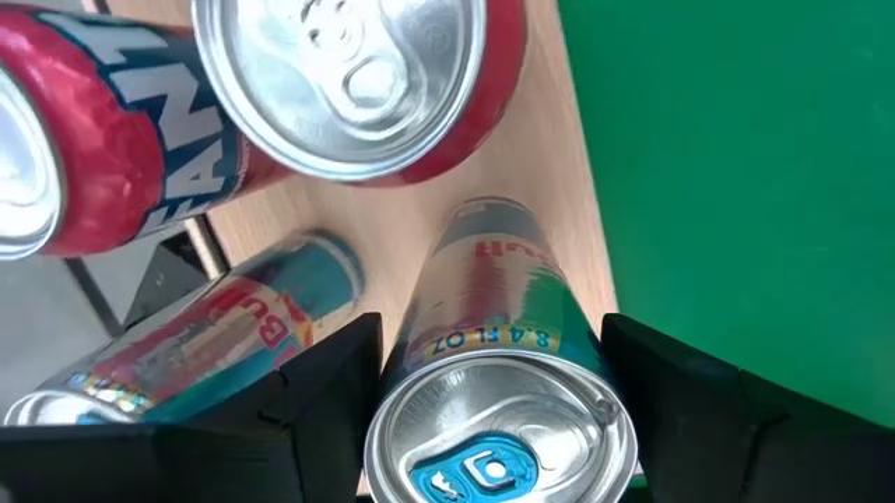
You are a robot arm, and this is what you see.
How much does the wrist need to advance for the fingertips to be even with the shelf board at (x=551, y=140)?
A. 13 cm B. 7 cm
A
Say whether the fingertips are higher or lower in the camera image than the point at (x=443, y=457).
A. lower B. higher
B
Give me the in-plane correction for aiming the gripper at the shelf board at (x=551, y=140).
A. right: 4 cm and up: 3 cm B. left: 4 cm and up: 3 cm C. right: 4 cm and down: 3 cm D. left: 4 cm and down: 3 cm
A
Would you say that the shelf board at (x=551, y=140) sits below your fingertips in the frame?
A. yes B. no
B
